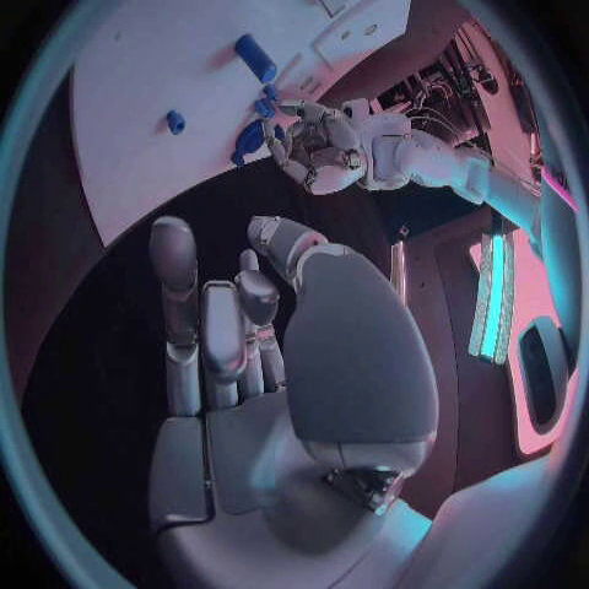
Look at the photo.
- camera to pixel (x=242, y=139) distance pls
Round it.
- about 21 centimetres
